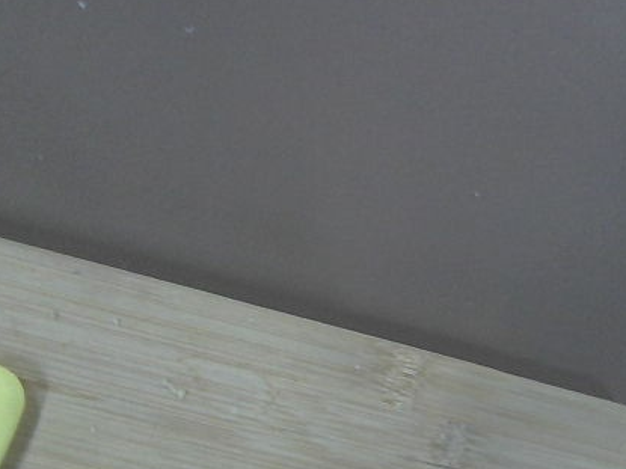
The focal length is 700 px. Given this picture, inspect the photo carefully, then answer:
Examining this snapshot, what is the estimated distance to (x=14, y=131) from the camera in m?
0.237

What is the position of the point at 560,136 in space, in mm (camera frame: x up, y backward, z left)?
(35, -247, -89)

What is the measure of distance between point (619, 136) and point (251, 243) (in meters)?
0.138

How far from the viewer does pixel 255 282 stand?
0.774 feet

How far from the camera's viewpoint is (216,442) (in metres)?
0.215

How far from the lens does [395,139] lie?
0.799 ft

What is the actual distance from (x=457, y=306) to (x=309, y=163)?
71 millimetres

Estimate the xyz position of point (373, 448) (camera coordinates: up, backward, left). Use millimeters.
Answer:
(-67, -217, -19)

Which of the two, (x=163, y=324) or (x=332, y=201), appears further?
(x=332, y=201)

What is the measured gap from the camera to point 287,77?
0.244 meters

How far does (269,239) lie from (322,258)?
1.9cm

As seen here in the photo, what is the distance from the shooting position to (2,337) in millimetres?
215

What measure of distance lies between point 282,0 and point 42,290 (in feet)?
0.405

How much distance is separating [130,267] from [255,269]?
40mm

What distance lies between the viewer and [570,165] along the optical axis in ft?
0.807

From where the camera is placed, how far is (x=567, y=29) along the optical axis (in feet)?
0.823

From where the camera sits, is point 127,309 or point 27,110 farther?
point 27,110

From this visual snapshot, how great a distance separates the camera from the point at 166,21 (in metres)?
0.244

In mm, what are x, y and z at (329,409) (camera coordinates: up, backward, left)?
(-55, -218, -5)

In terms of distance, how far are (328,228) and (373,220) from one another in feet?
0.052
